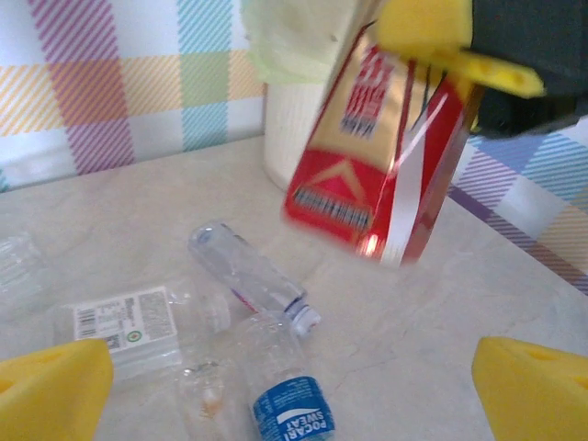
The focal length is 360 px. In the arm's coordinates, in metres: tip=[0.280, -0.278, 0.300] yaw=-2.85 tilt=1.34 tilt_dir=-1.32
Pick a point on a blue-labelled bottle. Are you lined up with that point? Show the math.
Blue-labelled bottle: at (292, 409)
Where the gripper would land if lowered straight down: below the picture
Offset right in the picture ≈ 0.041 m
Offset up in the picture ≈ 0.077 m
Picture right, in the arm's axes = (cos(yaw), sin(yaw)) = (cos(-2.85), sin(-2.85)) = (-0.958, -0.287)
Picture up, in the arm's axes = (-sin(yaw), cos(yaw)) = (0.287, -0.958)
Move = offset right · picture right + offset up · picture up = 0.041 · (-0.958, -0.287) + 0.077 · (0.287, -0.958) = (-0.017, -0.086) m
Target = tip + move = (0.280, -0.278) + (-0.017, -0.086) = (0.263, -0.364) m
Length of the move = √((-0.017)² + (-0.086)²) = 0.088 m
Lined up (within 0.02 m)? 0.088 ≥ 0.02, so no
